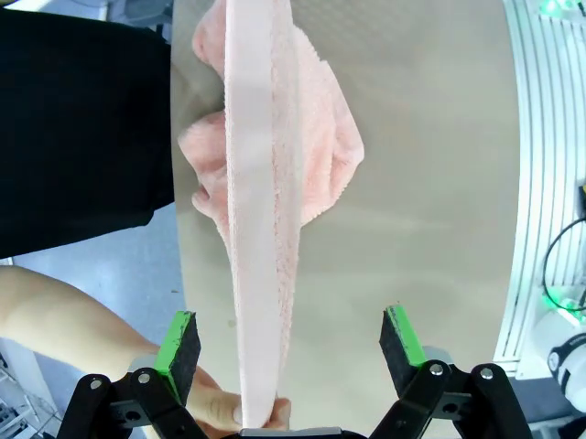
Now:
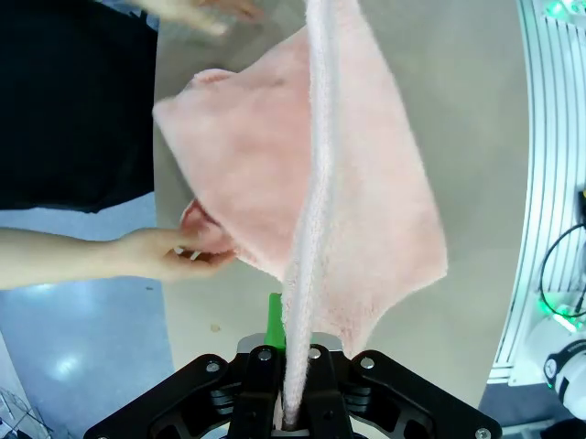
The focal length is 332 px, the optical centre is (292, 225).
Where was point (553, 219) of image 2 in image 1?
[554, 215]
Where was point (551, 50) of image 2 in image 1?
[546, 48]
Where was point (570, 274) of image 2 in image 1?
[574, 269]
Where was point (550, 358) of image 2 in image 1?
[553, 351]
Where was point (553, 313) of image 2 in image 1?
[557, 307]
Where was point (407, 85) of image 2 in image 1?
[398, 94]
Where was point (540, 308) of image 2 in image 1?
[544, 302]
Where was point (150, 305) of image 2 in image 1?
[176, 307]
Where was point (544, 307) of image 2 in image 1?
[548, 301]
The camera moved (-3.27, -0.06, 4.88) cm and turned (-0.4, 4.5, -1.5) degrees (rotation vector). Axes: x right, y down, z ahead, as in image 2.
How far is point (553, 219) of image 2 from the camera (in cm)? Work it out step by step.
Match in image 1: (554, 215)
Lens distortion: too large to triangulate
Estimated depth ≈ 53.4 cm
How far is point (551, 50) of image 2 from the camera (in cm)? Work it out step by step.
Match in image 1: (546, 48)
Lens distortion: too large to triangulate
Estimated depth ≈ 46.4 cm
